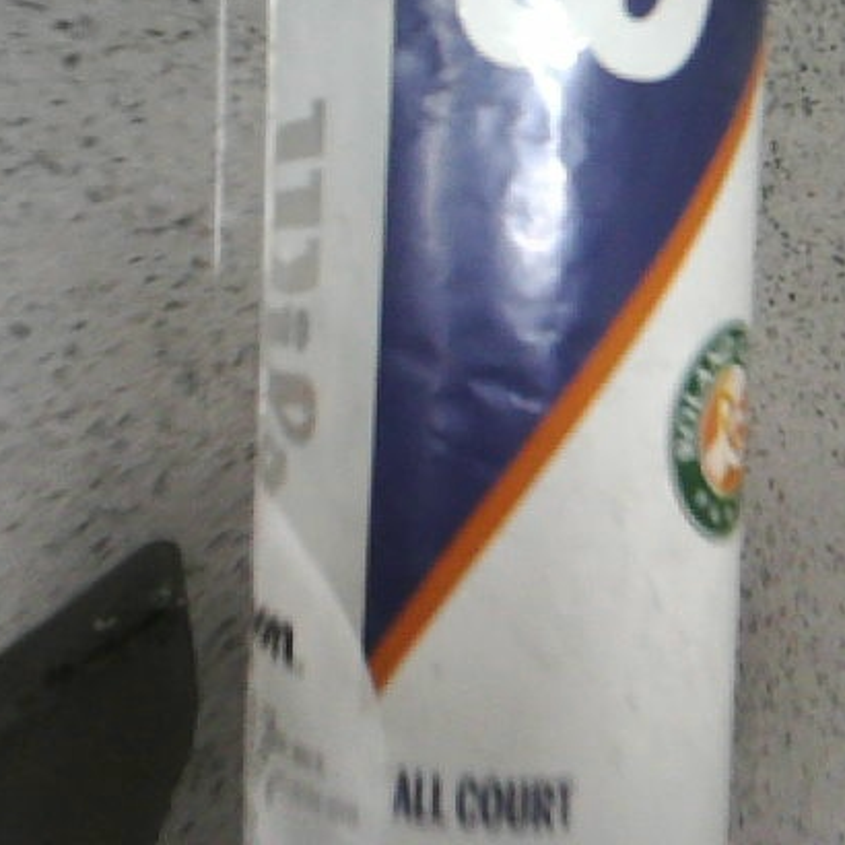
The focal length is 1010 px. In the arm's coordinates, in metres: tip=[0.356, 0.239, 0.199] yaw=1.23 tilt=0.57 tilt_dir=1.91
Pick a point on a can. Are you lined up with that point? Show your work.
Can: pixel (514, 40)
Where the gripper would land: (536, 605)
Offset right in the image ~ -0.020 m
Offset up in the image ~ 0.053 m
Image right, in the arm's axes = (cos(yaw), sin(yaw)) = (cos(1.23), sin(1.23)) = (0.334, 0.942)
Image up, in the arm's axes = (-sin(yaw), cos(yaw)) = (-0.942, 0.334)
Move = offset right * image right + offset up * image up = -0.020 * (0.334, 0.942) + 0.053 * (-0.942, 0.334) = (-0.057, -0.001) m
New position = tip + move = (0.356, 0.239) + (-0.057, -0.001) = (0.299, 0.238) m
Length of the move = sqrt((-0.057)**2 + (-0.001)**2) = 0.057 m
Lined up (within 0.02 m)? 0.057 >= 0.02, so no
